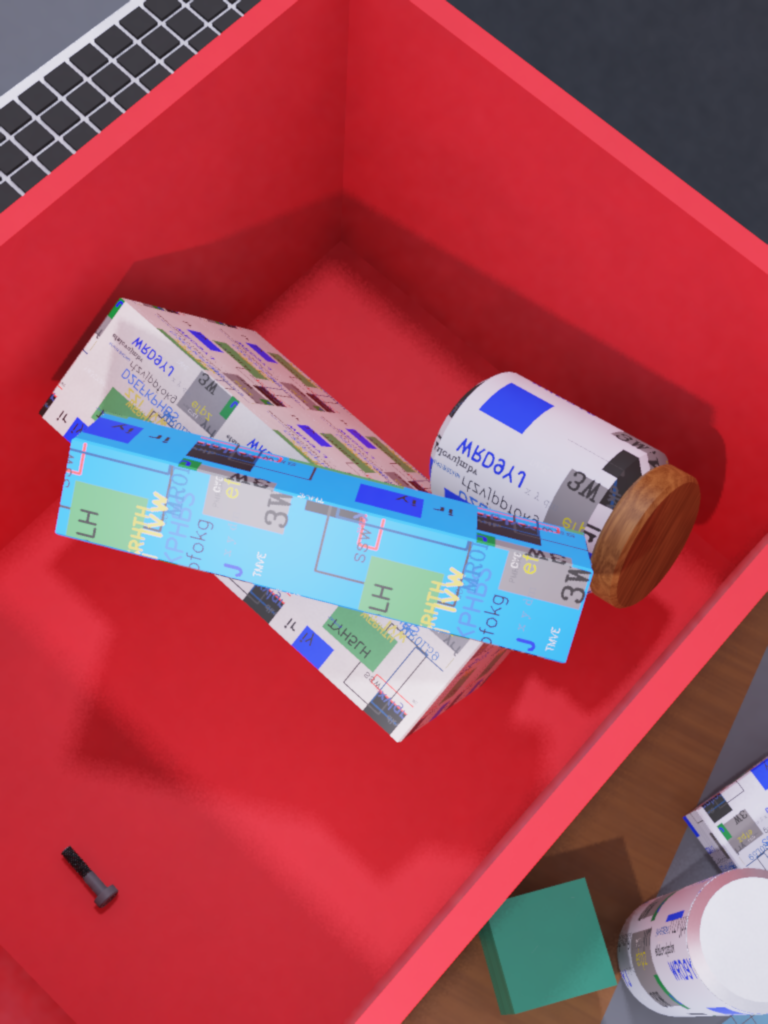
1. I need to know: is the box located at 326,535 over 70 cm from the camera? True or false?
false
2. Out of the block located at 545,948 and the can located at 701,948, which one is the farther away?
the block
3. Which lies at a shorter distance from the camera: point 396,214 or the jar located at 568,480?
the jar located at 568,480
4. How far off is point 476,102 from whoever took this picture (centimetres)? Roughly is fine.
~57 cm
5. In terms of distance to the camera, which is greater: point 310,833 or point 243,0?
point 243,0
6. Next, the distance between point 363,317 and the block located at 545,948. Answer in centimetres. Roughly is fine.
~34 cm
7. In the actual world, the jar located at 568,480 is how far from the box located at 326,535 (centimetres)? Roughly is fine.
~13 cm
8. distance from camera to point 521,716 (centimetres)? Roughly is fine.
~67 cm
